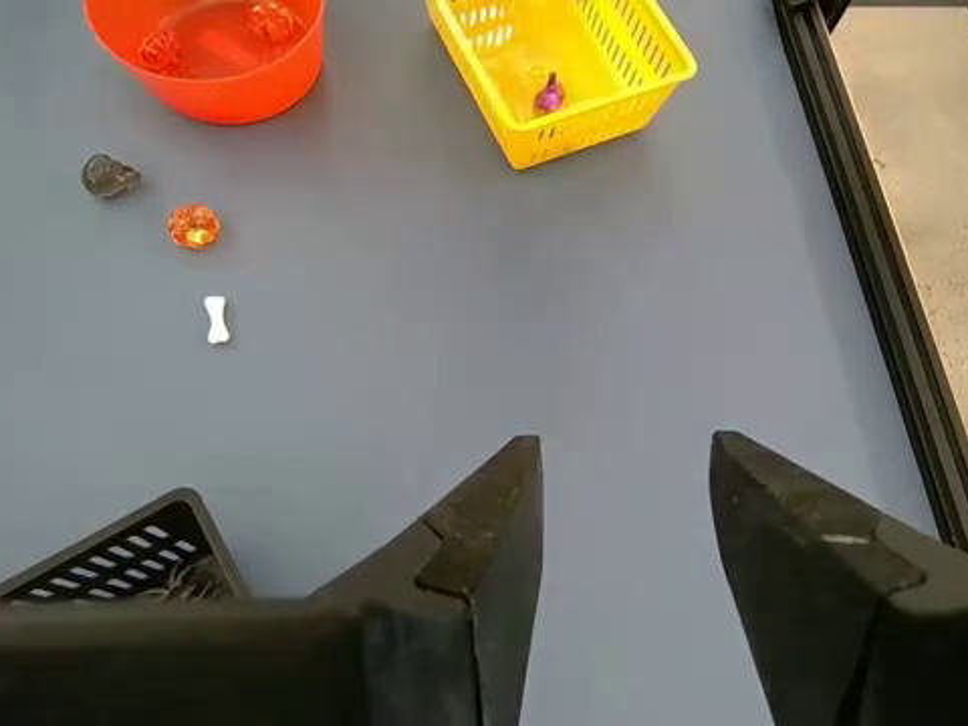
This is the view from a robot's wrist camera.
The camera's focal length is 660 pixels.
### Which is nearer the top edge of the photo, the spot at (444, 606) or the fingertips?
the fingertips

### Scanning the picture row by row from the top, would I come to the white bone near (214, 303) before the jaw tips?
yes

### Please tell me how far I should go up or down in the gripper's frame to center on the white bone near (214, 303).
0.031 m down

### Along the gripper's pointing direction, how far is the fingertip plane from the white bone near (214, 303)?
0.220 m

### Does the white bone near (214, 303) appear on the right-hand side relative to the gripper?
no

